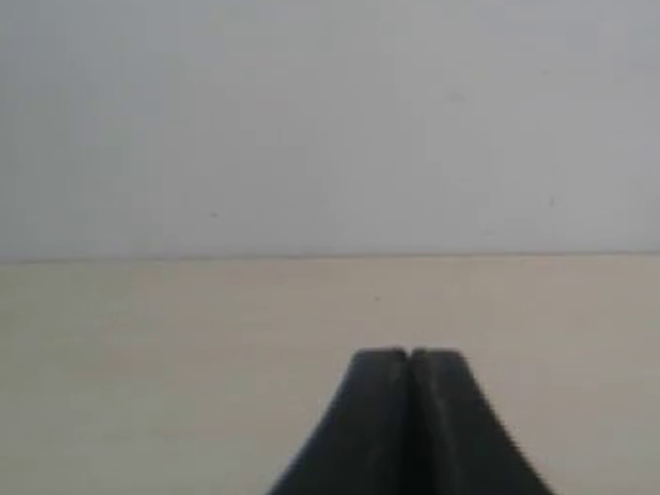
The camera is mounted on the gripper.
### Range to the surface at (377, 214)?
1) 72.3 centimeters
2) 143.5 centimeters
1

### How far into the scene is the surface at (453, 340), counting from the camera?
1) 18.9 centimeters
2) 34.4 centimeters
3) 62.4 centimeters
3

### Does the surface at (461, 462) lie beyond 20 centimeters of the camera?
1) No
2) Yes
1

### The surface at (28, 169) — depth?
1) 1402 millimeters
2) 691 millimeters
2

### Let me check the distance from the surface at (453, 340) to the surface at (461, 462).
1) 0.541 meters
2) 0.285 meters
1

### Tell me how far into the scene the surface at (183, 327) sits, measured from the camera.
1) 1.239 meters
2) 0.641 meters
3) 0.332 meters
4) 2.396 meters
2

